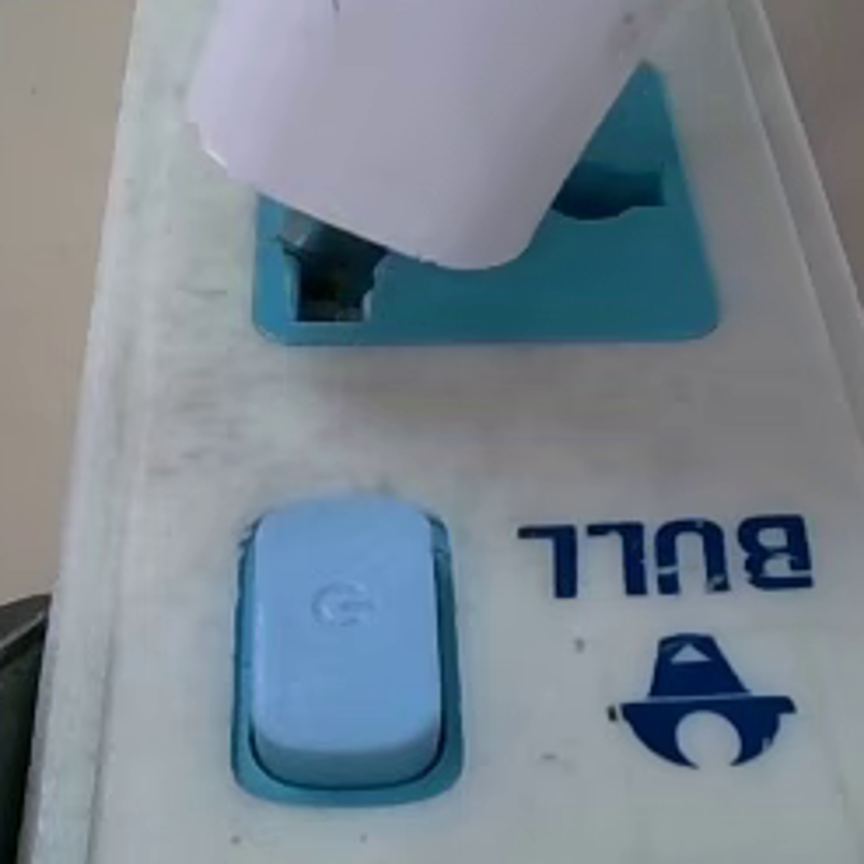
1. How much jaw opening does the blue switch located at x=344, y=662 require? Measure in mm.
11 mm.
2. Need depth of the blue switch located at x=344, y=662 from the camera.
A) 77 mm
B) 42 mm
A
